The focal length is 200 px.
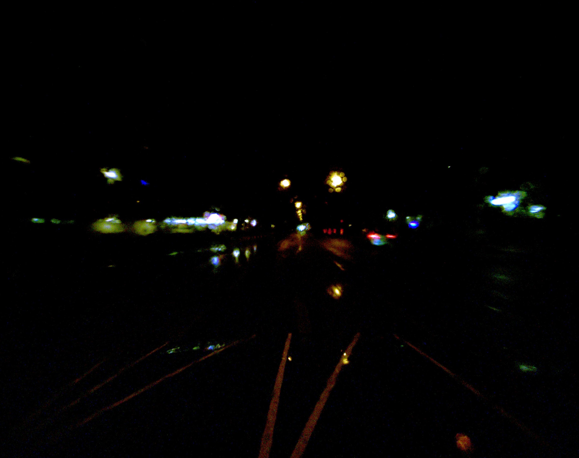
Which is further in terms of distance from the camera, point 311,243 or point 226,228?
point 226,228

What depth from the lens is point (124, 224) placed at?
29194 mm

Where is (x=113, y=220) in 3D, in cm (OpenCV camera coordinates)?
(-2443, -147, 2802)

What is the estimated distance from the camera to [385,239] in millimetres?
14279

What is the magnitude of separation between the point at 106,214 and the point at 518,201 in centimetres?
6160

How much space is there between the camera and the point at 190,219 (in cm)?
3350

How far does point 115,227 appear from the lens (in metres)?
28.0

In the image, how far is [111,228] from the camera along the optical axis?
2754cm

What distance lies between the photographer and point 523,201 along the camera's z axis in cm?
3257

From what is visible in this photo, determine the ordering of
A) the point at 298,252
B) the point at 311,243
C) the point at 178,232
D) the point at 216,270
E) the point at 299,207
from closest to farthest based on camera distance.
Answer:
1. the point at 216,270
2. the point at 298,252
3. the point at 311,243
4. the point at 178,232
5. the point at 299,207

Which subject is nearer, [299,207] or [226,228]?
[226,228]

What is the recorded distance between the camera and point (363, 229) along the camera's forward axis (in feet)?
159

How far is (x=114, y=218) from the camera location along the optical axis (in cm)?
2638

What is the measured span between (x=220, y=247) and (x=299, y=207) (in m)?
46.9

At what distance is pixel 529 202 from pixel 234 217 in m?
48.5

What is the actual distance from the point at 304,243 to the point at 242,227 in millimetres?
12691

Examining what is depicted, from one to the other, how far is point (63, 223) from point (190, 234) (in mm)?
13296

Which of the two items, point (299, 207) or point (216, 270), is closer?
point (216, 270)

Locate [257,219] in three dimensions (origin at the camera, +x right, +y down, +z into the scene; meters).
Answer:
(-6.48, -2.26, 39.49)

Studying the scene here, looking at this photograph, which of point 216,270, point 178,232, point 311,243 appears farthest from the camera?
point 178,232

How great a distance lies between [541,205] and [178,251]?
168ft

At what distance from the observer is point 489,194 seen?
34.2m

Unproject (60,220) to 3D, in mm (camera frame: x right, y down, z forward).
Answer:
(-26437, -1276, 23353)
